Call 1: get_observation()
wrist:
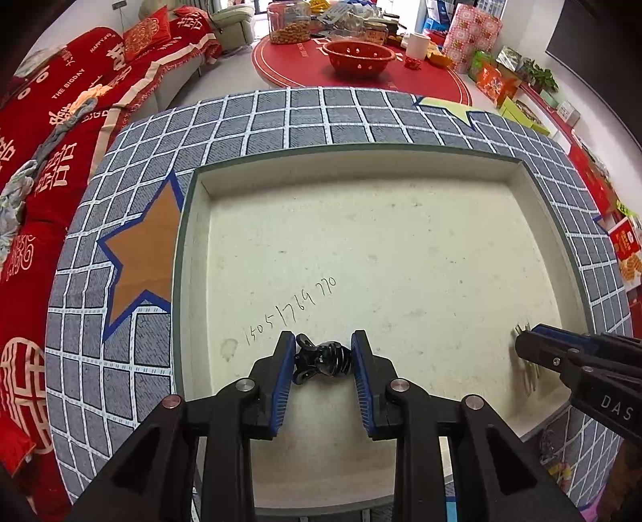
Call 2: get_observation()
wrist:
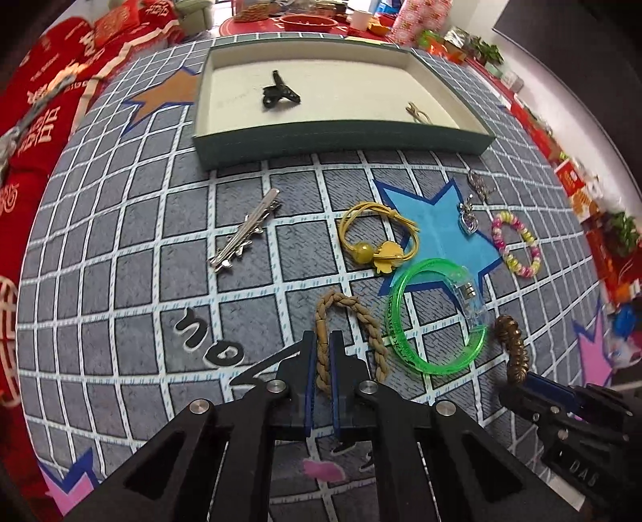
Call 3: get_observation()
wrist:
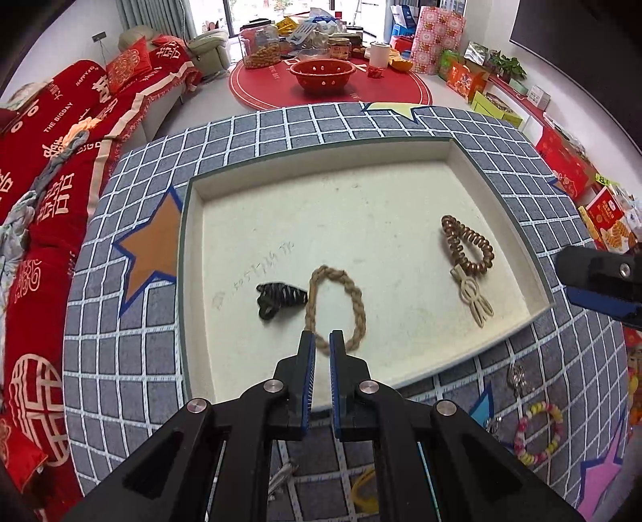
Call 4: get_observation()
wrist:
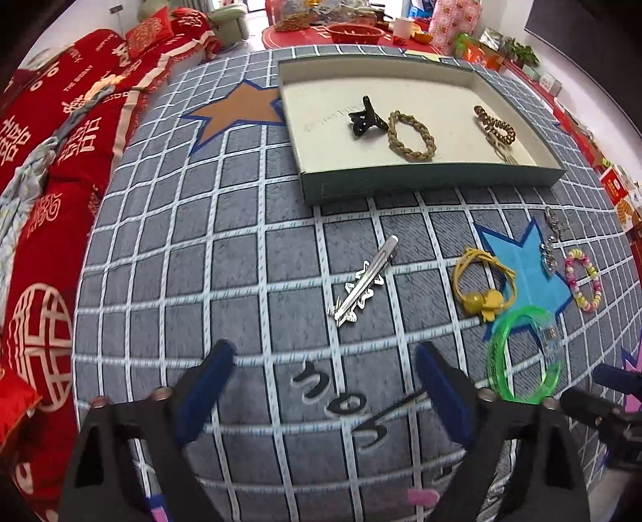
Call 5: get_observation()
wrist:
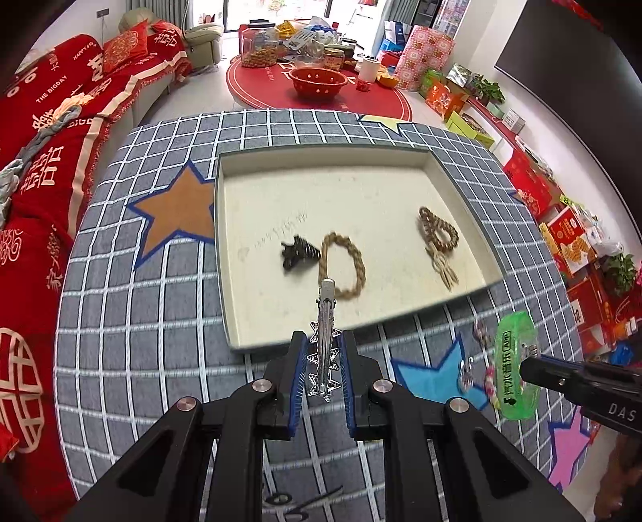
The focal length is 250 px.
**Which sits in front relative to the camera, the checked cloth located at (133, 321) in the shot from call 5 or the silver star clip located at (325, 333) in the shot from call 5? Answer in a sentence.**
Looking at the checked cloth located at (133, 321) in the shot from call 5 and the silver star clip located at (325, 333) in the shot from call 5, the camera sits closer to the silver star clip.

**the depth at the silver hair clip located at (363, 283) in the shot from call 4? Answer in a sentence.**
The depth at the silver hair clip located at (363, 283) in the shot from call 4 is 5.6in.

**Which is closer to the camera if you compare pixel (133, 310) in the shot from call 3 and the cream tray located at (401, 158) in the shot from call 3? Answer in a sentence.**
In the comparison between pixel (133, 310) in the shot from call 3 and the cream tray located at (401, 158) in the shot from call 3, the closer to the camera is pixel (133, 310) in the shot from call 3.

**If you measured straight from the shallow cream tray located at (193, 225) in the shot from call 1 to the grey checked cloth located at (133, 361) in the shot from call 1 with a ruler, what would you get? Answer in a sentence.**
A straight line from the shallow cream tray located at (193, 225) in the shot from call 1 to the grey checked cloth located at (133, 361) in the shot from call 1 would be 4.2in long.

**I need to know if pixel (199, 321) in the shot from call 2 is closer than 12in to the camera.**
Yes.

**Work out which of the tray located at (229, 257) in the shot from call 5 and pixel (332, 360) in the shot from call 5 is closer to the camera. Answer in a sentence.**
Looking at the tray located at (229, 257) in the shot from call 5 and pixel (332, 360) in the shot from call 5, the camera sits closer to pixel (332, 360) in the shot from call 5.

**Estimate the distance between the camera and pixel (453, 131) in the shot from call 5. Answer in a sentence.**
Looking through the camera, pixel (453, 131) in the shot from call 5 is about 60.8in away.

